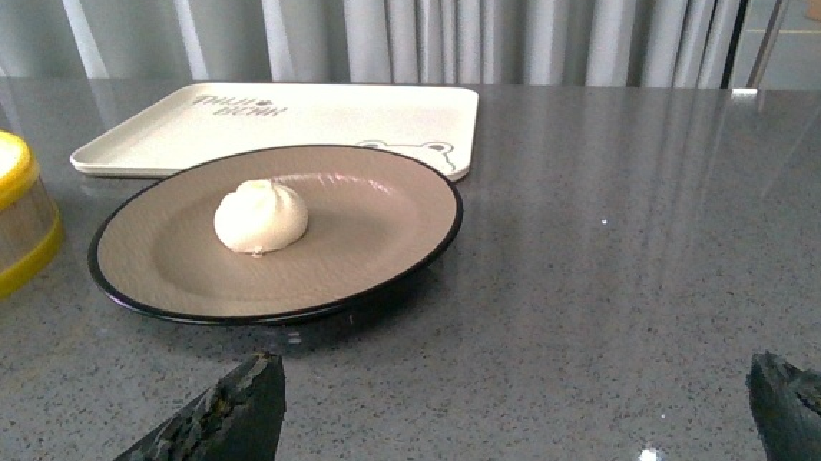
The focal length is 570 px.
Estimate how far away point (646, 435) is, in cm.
27.1
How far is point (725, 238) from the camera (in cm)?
43.2
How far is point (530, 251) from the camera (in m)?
0.42
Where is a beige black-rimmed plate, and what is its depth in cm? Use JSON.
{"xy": [383, 212], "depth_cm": 40.9}
